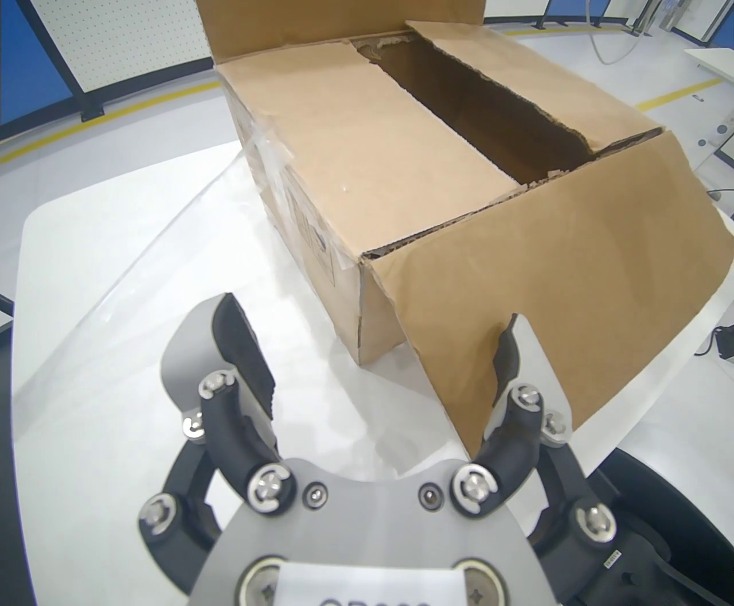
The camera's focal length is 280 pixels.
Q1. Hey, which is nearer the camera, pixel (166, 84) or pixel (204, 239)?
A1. pixel (204, 239)

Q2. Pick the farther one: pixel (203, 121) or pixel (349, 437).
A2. pixel (203, 121)

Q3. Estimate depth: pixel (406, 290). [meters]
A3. 0.124

